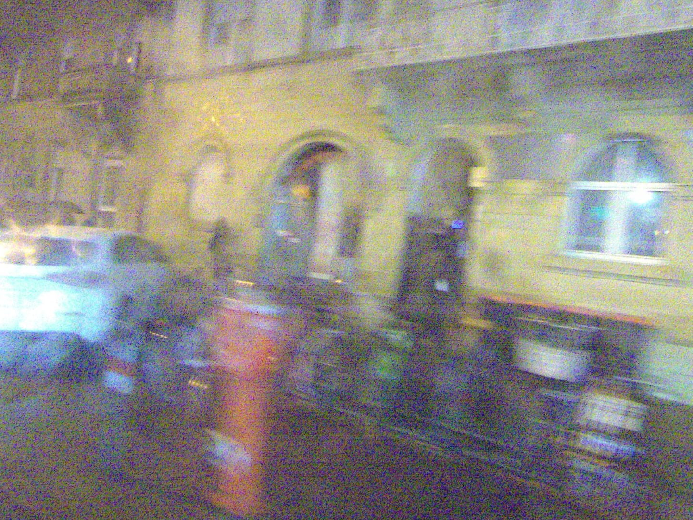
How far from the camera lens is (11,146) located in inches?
732

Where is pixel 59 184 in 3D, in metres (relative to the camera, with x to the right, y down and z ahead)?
(-10.13, -2.55, 17.12)

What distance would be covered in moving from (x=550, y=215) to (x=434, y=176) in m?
2.94

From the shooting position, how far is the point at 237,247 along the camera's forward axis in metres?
9.69

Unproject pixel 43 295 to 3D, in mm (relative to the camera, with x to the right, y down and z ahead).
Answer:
(-3093, 350, 4924)

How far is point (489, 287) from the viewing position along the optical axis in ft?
25.7

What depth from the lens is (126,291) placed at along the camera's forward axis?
559cm

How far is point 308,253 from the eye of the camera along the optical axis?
12.5 metres

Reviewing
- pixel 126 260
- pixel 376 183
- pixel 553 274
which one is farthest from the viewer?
pixel 376 183

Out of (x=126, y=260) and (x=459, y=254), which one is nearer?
(x=126, y=260)

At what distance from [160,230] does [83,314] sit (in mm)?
8305

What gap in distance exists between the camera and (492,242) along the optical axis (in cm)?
790

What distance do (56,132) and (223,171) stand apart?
8477 millimetres

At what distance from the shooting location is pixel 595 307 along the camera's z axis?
6927mm

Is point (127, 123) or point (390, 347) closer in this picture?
point (390, 347)

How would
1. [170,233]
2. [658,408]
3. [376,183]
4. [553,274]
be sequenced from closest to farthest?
[658,408], [553,274], [376,183], [170,233]

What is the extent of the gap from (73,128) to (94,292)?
38.8 ft

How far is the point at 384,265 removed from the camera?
354 inches

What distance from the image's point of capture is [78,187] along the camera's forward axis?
1550 centimetres

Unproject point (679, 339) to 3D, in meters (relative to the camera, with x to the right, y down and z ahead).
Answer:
(4.55, 1.04, 6.32)

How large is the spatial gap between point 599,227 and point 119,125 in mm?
13001

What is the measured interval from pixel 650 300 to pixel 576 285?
0.99m

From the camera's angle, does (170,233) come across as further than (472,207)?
Yes
